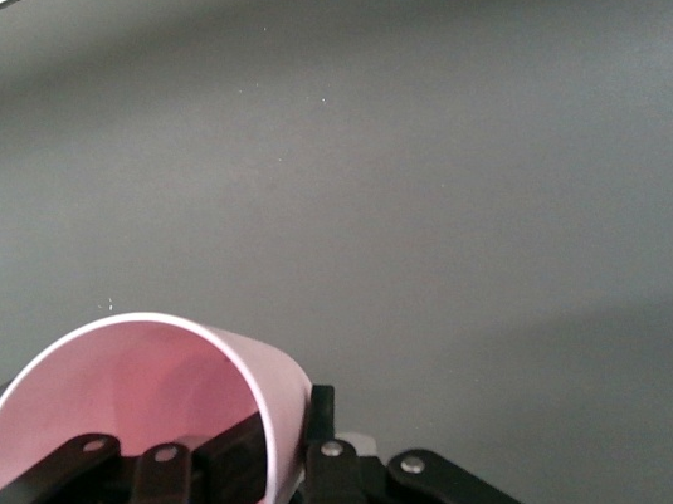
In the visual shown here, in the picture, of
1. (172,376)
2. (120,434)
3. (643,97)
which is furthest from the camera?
(643,97)

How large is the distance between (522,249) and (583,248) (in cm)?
5.8

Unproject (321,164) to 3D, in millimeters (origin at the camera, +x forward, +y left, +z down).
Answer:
(553, 17, -100)

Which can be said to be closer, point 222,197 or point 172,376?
point 172,376

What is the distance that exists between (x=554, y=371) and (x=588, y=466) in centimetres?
10.9

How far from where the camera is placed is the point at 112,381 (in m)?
0.166

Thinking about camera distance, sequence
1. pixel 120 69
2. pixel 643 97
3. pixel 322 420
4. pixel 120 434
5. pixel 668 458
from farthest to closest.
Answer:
1. pixel 120 69
2. pixel 668 458
3. pixel 643 97
4. pixel 120 434
5. pixel 322 420

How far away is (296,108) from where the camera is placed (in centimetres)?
55.3

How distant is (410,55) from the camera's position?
0.515m

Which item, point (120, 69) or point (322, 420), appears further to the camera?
point (120, 69)

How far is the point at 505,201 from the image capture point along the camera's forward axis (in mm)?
510

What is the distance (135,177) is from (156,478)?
1.879 feet

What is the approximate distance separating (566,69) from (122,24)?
515mm

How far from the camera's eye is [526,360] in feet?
1.721

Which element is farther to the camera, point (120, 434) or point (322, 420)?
point (120, 434)

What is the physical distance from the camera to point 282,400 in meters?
0.131

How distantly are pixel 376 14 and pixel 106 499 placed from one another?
0.526 m

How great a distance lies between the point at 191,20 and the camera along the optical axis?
1.865ft

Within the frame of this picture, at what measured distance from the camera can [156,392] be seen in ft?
0.606

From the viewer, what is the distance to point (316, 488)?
9.8 cm

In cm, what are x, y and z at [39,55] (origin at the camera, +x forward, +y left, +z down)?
(62.7, 39.3, -26.0)

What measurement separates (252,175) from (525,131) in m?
0.303

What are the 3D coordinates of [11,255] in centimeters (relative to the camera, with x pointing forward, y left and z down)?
(68.0, 46.6, 0.6)
